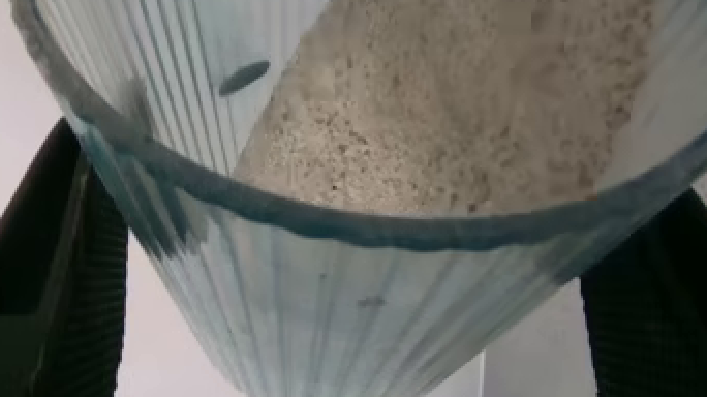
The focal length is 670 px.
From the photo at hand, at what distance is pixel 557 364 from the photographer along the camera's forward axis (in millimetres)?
656

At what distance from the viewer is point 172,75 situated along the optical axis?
0.124 meters

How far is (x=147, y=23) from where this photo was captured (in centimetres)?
11.1

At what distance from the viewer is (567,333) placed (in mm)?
582

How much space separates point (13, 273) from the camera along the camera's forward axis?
8.1 cm

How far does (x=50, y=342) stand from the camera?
0.074 meters

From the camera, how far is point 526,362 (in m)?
0.738

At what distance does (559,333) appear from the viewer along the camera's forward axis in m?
0.603
